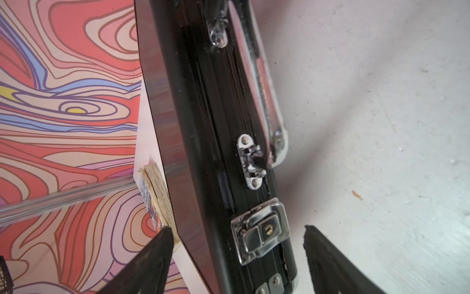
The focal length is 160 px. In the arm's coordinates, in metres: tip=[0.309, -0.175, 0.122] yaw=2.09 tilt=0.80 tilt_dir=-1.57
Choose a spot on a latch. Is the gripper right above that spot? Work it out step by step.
Latch: at (260, 228)
Going straight down, the gripper lands at: (237, 236)
Error right in the picture ≈ 0.009 m
Error up in the picture ≈ 0.004 m
Picture right, in the arm's axes = (cos(yaw), sin(yaw)) = (cos(2.09), sin(2.09)) = (-0.496, 0.868)
Picture up, in the arm's axes = (-sin(yaw), cos(yaw)) = (-0.868, -0.496)
Move = error right × picture right + error up × picture up = 0.009 × (-0.496, 0.868) + 0.004 × (-0.868, -0.496) = (-0.008, 0.006) m
Target = tip + move = (0.309, -0.175) + (-0.008, 0.006) = (0.301, -0.169) m
Distance to move = √((-0.008)² + 0.006²) = 0.010 m
Lined up (within 0.02 m)? 0.010 < 0.02, so yes
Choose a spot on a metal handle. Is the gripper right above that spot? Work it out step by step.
Metal handle: at (245, 29)
Going straight down, the gripper lands at: (237, 236)
Error right in the picture ≈ 0.011 m
Error up in the picture ≈ 0.101 m
Picture right, in the arm's axes = (cos(yaw), sin(yaw)) = (cos(2.09), sin(2.09)) = (-0.496, 0.868)
Picture up, in the arm's axes = (-sin(yaw), cos(yaw)) = (-0.868, -0.496)
Move = error right × picture right + error up × picture up = 0.011 × (-0.496, 0.868) + 0.101 × (-0.868, -0.496) = (-0.093, -0.041) m
Target = tip + move = (0.309, -0.175) + (-0.093, -0.041) = (0.216, -0.216) m
Distance to move = √((-0.093)² + (-0.041)²) = 0.102 m
Lined up (within 0.02 m)? 0.102 ≥ 0.02, so no
